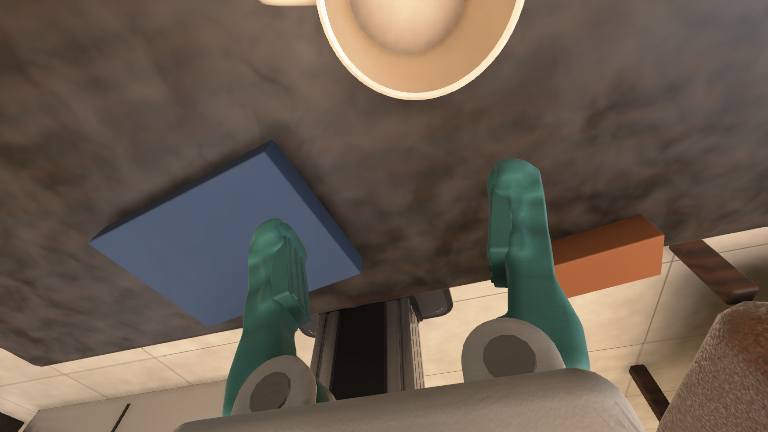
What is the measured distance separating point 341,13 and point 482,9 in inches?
3.08

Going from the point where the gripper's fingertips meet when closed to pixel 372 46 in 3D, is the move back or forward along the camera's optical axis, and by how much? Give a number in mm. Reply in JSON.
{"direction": "forward", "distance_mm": 90}

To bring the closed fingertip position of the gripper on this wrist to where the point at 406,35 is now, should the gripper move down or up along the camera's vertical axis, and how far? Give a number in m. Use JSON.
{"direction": "up", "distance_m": 0.125}

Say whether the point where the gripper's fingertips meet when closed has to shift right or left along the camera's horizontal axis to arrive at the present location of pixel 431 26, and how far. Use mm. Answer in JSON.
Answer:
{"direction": "right", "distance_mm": 31}

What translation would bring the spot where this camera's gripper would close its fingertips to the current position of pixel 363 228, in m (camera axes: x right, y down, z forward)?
(-0.024, 0.015, 0.215)

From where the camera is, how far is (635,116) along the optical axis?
0.266 metres

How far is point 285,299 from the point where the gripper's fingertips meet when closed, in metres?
0.050

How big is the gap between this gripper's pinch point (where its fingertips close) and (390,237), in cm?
22.4

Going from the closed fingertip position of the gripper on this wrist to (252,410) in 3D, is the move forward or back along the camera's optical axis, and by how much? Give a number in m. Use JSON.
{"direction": "back", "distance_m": 0.056}

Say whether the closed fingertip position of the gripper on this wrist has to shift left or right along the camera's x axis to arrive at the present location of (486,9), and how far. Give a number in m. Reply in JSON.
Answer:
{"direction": "right", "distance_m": 0.053}

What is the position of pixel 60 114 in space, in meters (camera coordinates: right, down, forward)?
(-0.266, -0.084, 0.264)

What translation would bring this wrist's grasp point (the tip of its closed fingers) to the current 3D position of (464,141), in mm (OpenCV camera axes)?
(68, -63, 156)

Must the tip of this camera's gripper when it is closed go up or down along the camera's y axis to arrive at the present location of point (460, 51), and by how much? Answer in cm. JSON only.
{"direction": "up", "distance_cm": 9.3}

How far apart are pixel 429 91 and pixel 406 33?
0.090 meters

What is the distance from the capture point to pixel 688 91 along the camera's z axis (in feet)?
0.832

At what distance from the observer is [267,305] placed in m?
0.092

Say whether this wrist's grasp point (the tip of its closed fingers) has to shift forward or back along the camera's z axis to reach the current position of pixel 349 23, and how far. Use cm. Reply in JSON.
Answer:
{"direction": "forward", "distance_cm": 6.9}

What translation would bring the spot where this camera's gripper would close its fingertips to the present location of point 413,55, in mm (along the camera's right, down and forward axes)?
(19, -111, 101)

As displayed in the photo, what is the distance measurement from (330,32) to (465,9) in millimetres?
113

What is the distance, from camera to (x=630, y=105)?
0.854 ft
